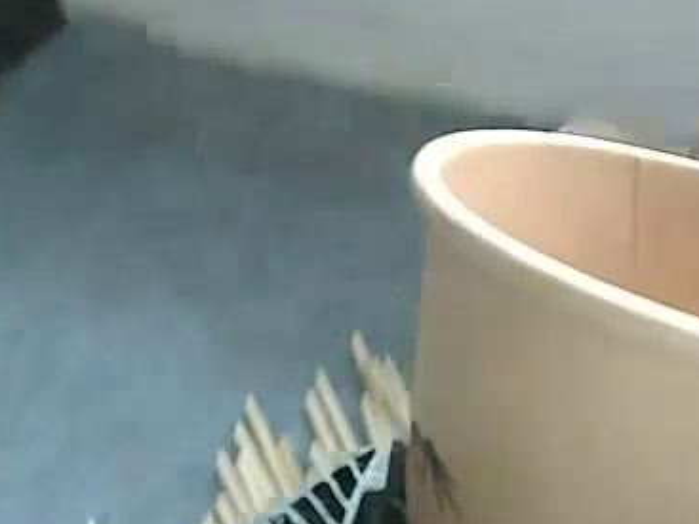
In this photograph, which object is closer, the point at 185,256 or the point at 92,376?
the point at 92,376

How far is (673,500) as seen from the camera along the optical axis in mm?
71

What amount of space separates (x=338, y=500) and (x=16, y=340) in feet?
1.480

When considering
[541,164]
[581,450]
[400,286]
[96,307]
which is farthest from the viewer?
[96,307]

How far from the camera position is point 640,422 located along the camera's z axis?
0.229 feet

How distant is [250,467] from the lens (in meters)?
0.409

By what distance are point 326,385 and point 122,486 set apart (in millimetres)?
105

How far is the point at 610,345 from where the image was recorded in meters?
0.069

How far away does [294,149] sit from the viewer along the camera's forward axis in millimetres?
594

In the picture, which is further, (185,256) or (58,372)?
(185,256)

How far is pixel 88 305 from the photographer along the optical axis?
1.726 ft

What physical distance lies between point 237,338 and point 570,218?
0.366 m

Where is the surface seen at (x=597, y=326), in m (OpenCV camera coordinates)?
(0.020, 0.005, 0.069)

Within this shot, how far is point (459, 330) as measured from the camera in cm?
8.6

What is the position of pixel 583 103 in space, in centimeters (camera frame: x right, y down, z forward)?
(14.3, -9.8, 51.8)

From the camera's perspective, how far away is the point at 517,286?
0.075m

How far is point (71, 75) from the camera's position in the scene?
740 millimetres

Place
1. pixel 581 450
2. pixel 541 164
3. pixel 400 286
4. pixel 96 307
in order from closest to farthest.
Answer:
pixel 581 450, pixel 541 164, pixel 400 286, pixel 96 307

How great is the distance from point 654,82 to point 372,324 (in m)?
0.214

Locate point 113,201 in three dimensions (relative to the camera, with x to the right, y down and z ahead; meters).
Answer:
(-0.153, -0.039, 0.597)

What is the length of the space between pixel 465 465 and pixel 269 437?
341 millimetres

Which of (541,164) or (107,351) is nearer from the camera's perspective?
(541,164)
